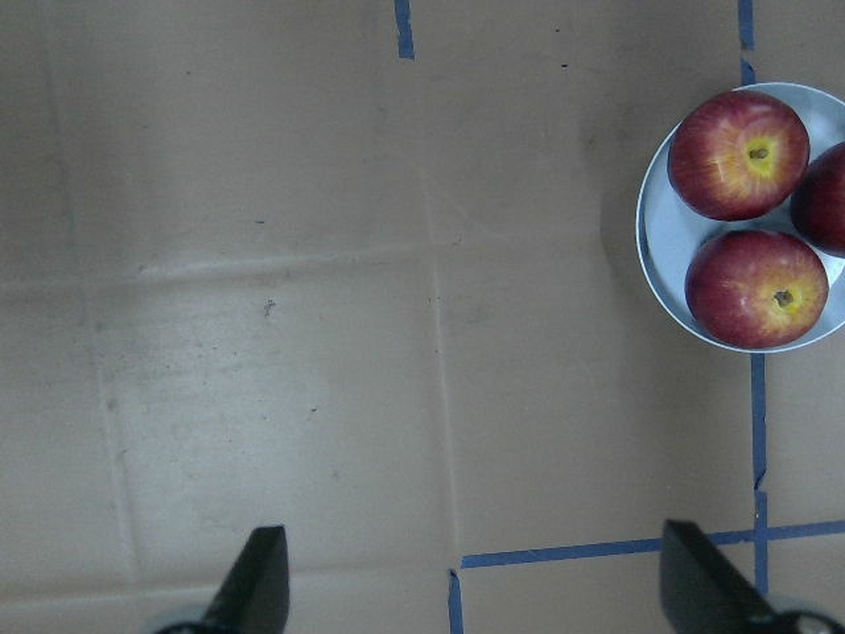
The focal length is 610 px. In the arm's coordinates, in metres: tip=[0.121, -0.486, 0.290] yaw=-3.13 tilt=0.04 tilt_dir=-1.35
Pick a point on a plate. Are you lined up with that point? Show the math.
Plate: pixel (674, 231)
Going straight down, the gripper lands at: (446, 373)
Error right in the image: about 0.162 m
Error up in the image: about 0.100 m
Image right, in the arm's axes = (cos(yaw), sin(yaw)) = (cos(-3.13), sin(-3.13)) = (-1.000, -0.012)
Image up, in the arm's axes = (-sin(yaw), cos(yaw)) = (0.012, -1.000)
Move = error right * image right + error up * image up = 0.162 * (-1.000, -0.012) + 0.100 * (0.012, -1.000) = (-0.161, -0.102) m
Goal = tip + move = (0.121, -0.486) + (-0.161, -0.102) = (-0.040, -0.588) m
Length of the move = sqrt((-0.161)^2 + (-0.102)^2) = 0.191 m
Lined up (within 0.02 m)? 0.191 >= 0.02, so no
